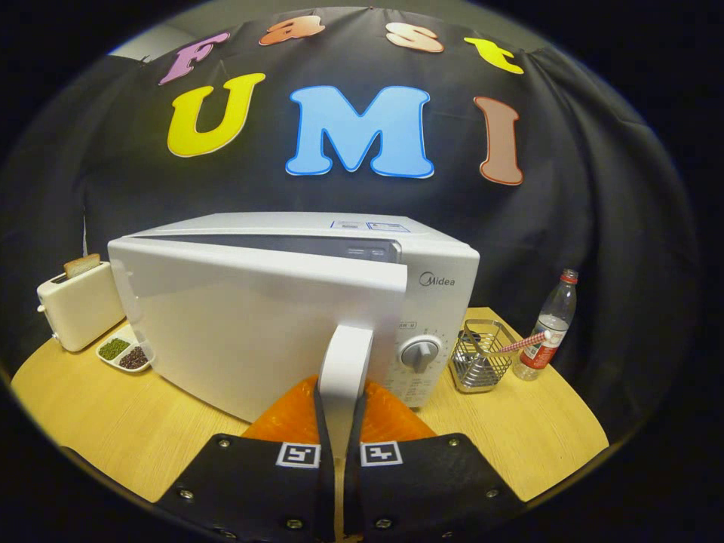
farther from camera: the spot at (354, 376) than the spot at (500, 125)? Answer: No
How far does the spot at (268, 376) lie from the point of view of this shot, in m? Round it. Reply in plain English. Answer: 0.16m, roughly.
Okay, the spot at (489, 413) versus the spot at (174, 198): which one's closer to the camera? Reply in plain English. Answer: I'd say the spot at (489, 413).
